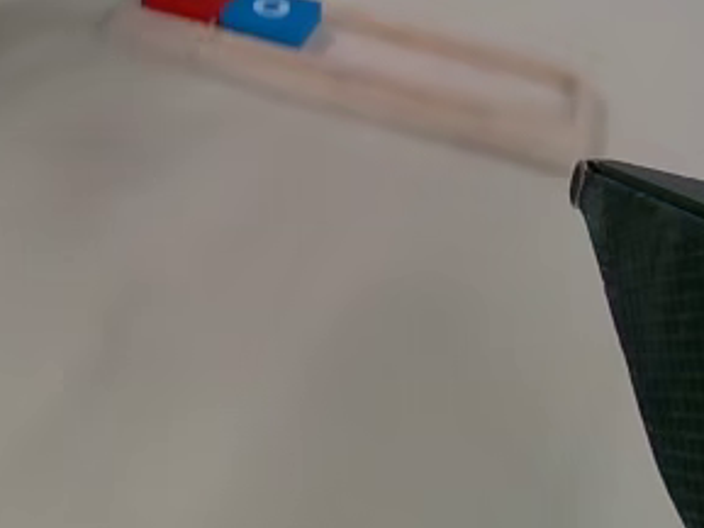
* **the spot at pixel 693,366 camera range:** 8.7 centimeters
* **depth of the spot at pixel 208,49:** 34.5 centimeters
* **the spot at pixel 96,10 z distance from camera:** 35.7 centimeters
* **more remote of the spot at pixel 544,159 and the spot at pixel 685,356:** The spot at pixel 544,159
* **Distance (the spot at pixel 339,15, the spot at pixel 693,366):** 31.0 centimeters
* **the spot at pixel 685,356 to the spot at pixel 544,159 straight line:** 23.5 centimeters
* **the spot at pixel 339,15 observed depth:** 37.6 centimeters
